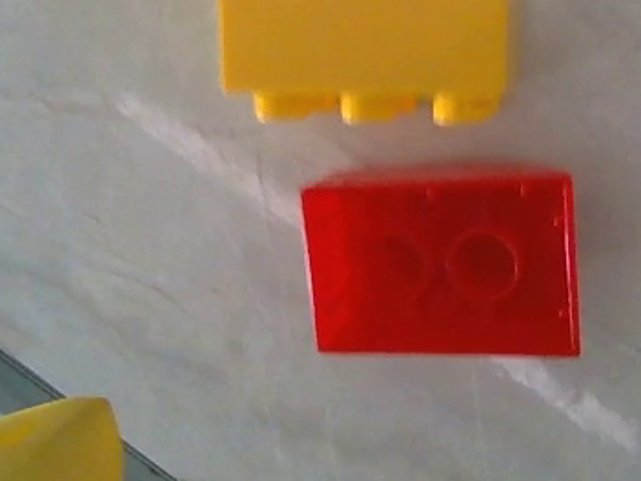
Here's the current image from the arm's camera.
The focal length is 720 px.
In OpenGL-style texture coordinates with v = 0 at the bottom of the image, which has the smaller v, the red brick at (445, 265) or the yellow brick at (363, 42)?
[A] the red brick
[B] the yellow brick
A
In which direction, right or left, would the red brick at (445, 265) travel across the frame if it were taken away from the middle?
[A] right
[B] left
A
